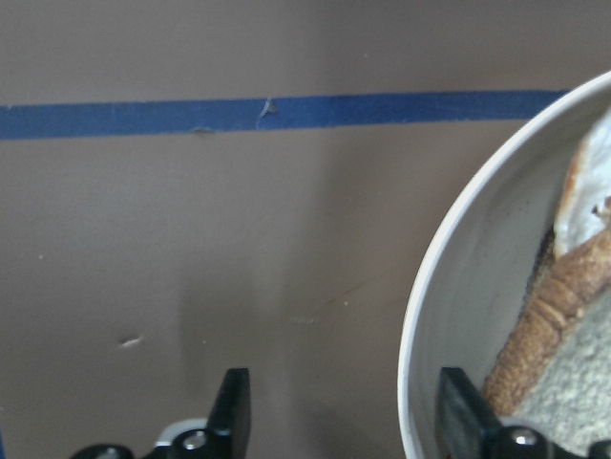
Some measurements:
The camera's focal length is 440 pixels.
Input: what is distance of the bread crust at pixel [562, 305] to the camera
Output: about 0.147 m
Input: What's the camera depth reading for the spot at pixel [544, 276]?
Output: about 0.154 m
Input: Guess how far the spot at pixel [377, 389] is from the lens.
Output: about 0.171 m
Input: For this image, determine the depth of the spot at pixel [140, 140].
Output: about 0.140 m
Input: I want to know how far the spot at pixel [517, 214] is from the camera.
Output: about 0.158 m
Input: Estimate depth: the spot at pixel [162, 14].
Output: about 0.133 m
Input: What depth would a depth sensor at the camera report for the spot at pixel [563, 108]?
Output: about 0.136 m
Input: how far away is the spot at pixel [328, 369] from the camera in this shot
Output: about 0.166 m
